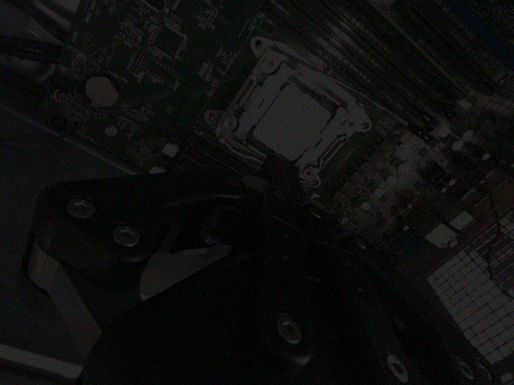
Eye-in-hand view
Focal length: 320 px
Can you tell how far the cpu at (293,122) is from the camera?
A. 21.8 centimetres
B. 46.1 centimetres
A. 21.8 centimetres
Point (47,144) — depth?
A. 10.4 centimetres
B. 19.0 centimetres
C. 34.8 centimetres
B. 19.0 centimetres
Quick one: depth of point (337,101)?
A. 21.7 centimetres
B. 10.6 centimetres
A. 21.7 centimetres
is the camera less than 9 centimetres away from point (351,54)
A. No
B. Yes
A. No
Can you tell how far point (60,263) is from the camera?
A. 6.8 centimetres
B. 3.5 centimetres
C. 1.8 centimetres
A. 6.8 centimetres
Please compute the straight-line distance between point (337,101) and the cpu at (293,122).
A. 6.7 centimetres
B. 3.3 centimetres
B. 3.3 centimetres
